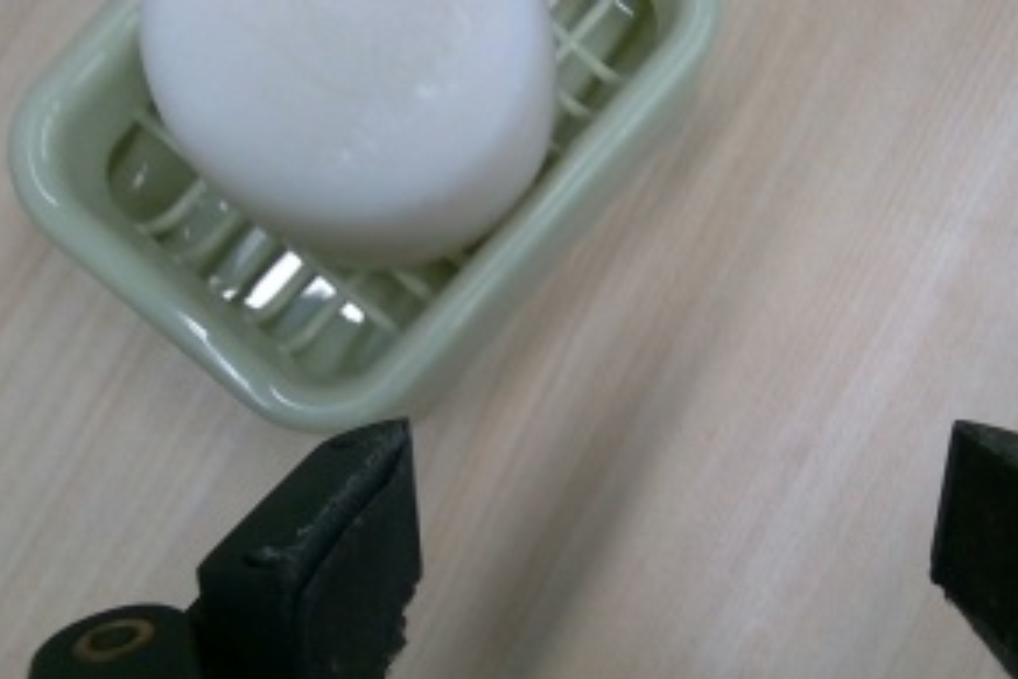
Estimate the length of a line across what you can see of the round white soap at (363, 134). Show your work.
Physical size ≈ 5.9 cm
Endpoints: (173, 134), (550, 134)
Apparent size = 550 − 173 = 377 px
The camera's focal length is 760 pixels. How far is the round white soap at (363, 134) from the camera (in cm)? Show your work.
Distance = focal length × physical size ÷ apparent size = 760 × 5.9 ÷ 377 = 11.9 cm
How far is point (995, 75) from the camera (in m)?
0.179
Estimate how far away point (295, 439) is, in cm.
16.7
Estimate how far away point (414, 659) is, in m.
0.170
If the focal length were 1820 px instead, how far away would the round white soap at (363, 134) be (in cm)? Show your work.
Distance = focal length × physical size ÷ apparent size = 1820 × 5.9 ÷ 377 = 28.5 cm
